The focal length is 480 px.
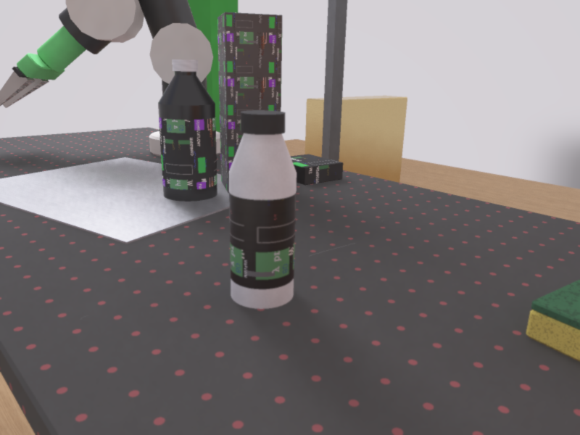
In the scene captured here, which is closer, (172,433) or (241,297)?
(172,433)

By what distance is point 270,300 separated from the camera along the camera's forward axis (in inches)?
13.22

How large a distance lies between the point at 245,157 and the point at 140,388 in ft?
0.498

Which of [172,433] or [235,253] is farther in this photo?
[235,253]

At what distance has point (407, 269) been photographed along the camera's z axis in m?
0.409

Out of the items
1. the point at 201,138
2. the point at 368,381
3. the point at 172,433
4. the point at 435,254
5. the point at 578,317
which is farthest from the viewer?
the point at 201,138

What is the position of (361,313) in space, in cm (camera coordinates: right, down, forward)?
(5.0, 6.7, 33.3)

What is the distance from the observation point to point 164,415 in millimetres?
233

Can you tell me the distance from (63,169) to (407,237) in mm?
551

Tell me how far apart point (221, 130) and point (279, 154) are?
1.177 ft

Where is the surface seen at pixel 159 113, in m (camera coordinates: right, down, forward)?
(-0.156, -0.125, 0.571)

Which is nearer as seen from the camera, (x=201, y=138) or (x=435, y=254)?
(x=435, y=254)

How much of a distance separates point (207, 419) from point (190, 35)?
0.725 metres

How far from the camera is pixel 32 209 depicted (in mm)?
541

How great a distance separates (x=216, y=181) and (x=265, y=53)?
17.1 cm

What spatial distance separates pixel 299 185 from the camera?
0.689 m

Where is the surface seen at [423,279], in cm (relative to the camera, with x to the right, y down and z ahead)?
(11.0, 5.1, 39.0)

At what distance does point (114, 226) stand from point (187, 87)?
7.32 inches

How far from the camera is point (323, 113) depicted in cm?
188.3

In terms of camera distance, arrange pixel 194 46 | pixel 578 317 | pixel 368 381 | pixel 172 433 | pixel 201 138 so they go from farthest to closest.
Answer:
pixel 194 46, pixel 201 138, pixel 578 317, pixel 368 381, pixel 172 433

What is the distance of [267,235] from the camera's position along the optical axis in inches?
12.61

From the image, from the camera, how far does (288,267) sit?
339 millimetres

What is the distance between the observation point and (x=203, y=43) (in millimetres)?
821
